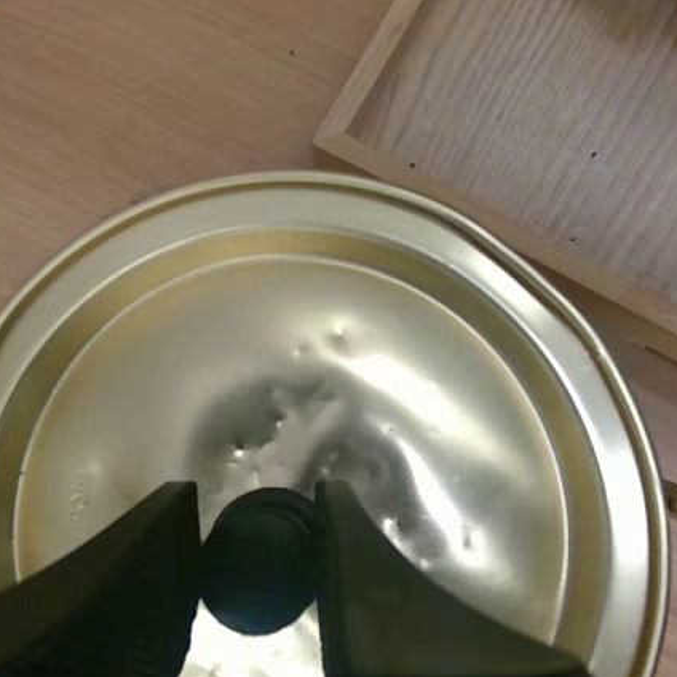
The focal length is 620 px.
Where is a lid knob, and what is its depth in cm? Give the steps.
Pixel: (261, 575)
Edge pixels: (259, 489), (259, 636)
Size in pixels = 636 − 489 = 147 px
Real size ≈ 2.8 cm
Distance = focal length × real size ÷ size in pixels = 620 × 2.8 ÷ 147 = 11.8 cm
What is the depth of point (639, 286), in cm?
20.4
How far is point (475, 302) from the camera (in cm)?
13.7
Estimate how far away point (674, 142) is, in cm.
20.7
